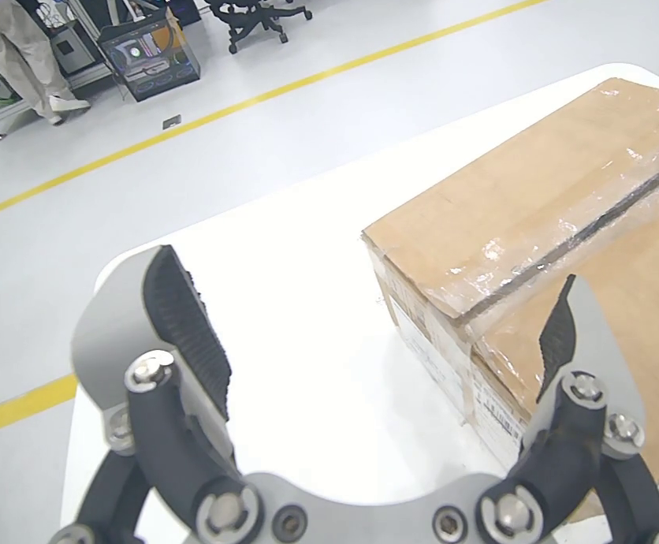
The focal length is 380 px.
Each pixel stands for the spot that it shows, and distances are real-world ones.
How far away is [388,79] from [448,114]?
1.750ft

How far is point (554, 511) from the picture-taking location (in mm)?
60

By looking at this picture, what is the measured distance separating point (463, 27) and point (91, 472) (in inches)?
106.89

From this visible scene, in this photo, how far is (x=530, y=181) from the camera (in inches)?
11.33

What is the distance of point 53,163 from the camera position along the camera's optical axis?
2427 millimetres

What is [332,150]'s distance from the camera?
1.762 meters

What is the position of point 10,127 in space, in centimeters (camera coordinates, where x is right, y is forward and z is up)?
(-249.8, 302.8, 112.8)

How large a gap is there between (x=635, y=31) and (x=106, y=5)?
3306 mm

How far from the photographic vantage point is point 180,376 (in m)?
0.084

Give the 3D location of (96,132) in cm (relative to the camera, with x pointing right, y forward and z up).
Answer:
(-152.6, 254.8, 91.7)

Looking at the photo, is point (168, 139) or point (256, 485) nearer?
point (256, 485)

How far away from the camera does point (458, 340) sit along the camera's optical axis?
0.231m

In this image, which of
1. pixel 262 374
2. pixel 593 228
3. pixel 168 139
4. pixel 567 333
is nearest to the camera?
pixel 567 333

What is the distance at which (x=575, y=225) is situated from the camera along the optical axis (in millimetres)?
250

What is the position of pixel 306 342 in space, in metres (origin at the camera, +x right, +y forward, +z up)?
(-0.027, 0.454, -0.083)

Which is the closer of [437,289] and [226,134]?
[437,289]

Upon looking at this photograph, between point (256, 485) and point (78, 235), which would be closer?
point (256, 485)

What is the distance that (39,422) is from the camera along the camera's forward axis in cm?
128.5

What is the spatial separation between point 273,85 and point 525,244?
2400 millimetres

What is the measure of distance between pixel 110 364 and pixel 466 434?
33.9 cm

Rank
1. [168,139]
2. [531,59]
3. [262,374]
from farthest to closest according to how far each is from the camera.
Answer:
[168,139]
[531,59]
[262,374]

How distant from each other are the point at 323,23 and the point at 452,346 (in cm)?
315.0

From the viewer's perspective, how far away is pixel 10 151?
2.732m
